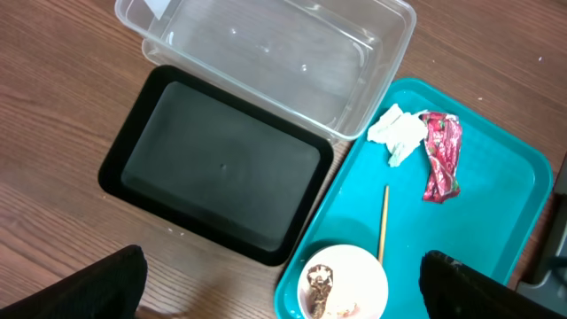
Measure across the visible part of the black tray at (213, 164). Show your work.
Physical size: about 28.1 cm
Edges: (125, 122), (309, 208)
Apparent size = sqrt((309 - 125)^2 + (208 - 122)^2) = 203 px
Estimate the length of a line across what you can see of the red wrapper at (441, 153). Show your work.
Physical size: about 13.1 cm
Edges: (440, 112), (444, 201)
Apparent size = sqrt((444 - 440)^2 + (201 - 112)^2) = 89 px
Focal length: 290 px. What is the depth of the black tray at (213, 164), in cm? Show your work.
Depth = focal length * physical size / apparent size = 290 * 28.1 / 203 = 40.1 cm
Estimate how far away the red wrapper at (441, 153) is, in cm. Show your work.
Depth = focal length * physical size / apparent size = 290 * 13.1 / 89 = 42.7 cm
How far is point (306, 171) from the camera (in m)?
0.424
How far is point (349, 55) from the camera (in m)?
0.439
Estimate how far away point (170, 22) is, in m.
0.412
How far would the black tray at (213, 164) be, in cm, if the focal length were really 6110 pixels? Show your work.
Depth = focal length * physical size / apparent size = 6110 * 28.1 / 203 = 845.8 cm
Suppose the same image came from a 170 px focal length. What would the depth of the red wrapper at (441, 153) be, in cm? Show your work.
Depth = focal length * physical size / apparent size = 170 * 13.1 / 89 = 25.0 cm
